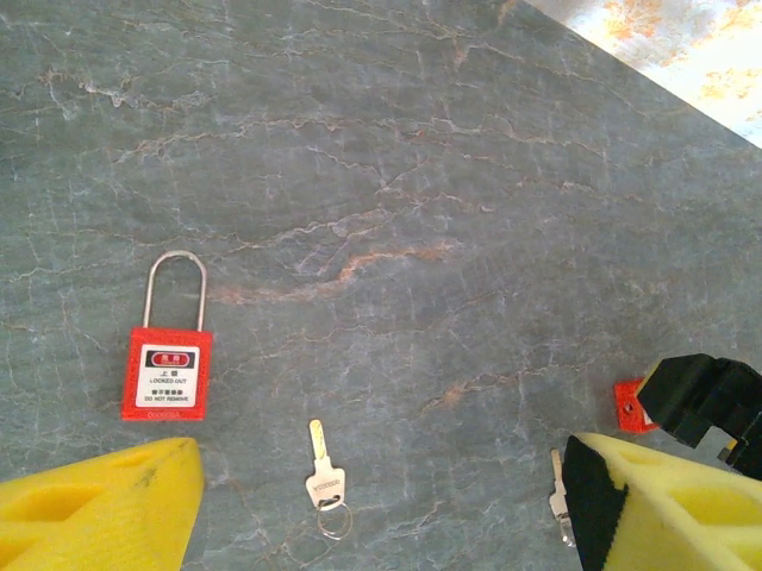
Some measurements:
In which direction, rightward or leftward from the camera, would a sideways sweep of the key located at (326, 482) bring it into contact with the red padlock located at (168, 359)?
leftward
In a frame centered on the key located at (326, 482) with image x pointing right, is the x coordinate of the red padlock negative or positive?
negative
